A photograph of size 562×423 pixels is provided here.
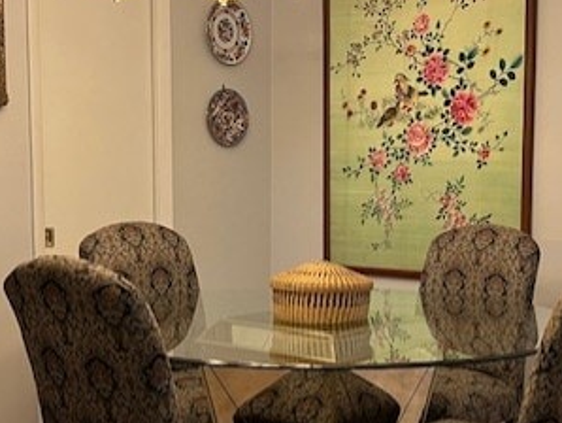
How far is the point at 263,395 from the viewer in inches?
104

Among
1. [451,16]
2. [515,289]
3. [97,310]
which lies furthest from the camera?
[451,16]

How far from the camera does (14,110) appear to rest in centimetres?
341

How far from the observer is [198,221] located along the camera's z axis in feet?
13.5

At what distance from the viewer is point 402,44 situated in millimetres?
3916

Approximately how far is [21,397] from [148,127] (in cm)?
120

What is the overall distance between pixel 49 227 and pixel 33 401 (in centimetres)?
66

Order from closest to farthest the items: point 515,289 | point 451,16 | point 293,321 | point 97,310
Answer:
point 97,310
point 293,321
point 515,289
point 451,16

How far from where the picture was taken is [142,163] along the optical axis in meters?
3.89

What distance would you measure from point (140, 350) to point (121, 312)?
8 centimetres

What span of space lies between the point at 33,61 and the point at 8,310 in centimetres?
91

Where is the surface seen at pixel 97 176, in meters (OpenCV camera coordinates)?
(-0.72, -0.13, 3.70)

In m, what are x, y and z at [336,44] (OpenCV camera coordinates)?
(0.25, -0.74, 4.14)

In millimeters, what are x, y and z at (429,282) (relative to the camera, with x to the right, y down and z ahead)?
(539, 257, 3295)

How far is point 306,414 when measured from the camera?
2.52 metres

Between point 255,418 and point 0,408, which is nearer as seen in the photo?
point 255,418

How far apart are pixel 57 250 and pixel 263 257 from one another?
3.81ft

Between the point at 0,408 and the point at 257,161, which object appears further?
the point at 257,161

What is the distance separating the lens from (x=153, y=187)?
156 inches

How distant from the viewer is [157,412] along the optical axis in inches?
71.8

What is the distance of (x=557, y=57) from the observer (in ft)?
11.4

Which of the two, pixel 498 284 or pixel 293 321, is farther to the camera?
pixel 498 284

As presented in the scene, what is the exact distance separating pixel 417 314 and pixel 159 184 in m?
1.56
